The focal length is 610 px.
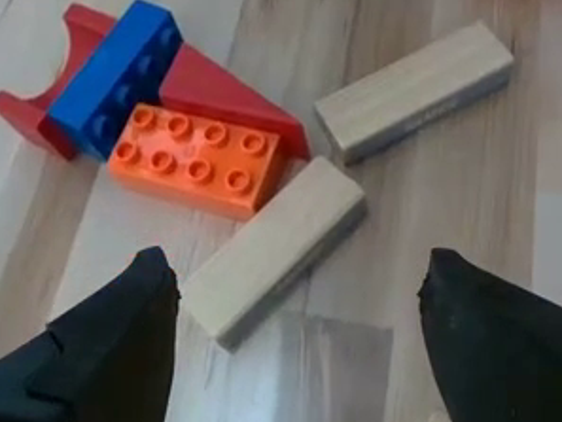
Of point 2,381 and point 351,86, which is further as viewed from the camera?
point 351,86

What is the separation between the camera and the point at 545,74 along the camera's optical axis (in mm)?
250

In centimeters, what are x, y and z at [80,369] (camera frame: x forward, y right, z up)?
(6.4, -2.1, -1.7)

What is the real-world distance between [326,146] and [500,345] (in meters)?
0.176

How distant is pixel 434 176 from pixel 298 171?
0.052m

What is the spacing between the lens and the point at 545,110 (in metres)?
0.244

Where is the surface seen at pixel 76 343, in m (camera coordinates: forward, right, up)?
(0.070, -0.024, -0.015)

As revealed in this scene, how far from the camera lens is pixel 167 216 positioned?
25.0 cm

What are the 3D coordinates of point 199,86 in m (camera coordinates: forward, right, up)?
(0.238, -0.032, 0.049)

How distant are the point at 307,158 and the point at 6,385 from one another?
0.192 meters

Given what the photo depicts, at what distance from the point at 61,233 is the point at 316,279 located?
110 mm

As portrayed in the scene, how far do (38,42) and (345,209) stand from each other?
18.6 cm

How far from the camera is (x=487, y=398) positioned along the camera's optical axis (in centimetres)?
8.6

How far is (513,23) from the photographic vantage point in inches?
10.31

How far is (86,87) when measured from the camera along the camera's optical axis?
243 mm

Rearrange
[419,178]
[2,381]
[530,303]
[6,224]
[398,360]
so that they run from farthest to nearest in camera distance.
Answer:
[6,224] > [419,178] > [398,360] > [530,303] > [2,381]

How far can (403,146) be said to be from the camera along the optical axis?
247 mm

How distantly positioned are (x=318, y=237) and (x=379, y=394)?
56 millimetres

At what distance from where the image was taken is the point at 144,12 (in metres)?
0.254

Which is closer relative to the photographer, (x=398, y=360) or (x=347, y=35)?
(x=398, y=360)

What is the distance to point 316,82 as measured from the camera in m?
0.265

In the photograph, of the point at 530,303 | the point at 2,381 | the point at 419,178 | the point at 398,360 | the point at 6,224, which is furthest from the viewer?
the point at 6,224

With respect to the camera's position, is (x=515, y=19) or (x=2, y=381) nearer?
(x=2, y=381)
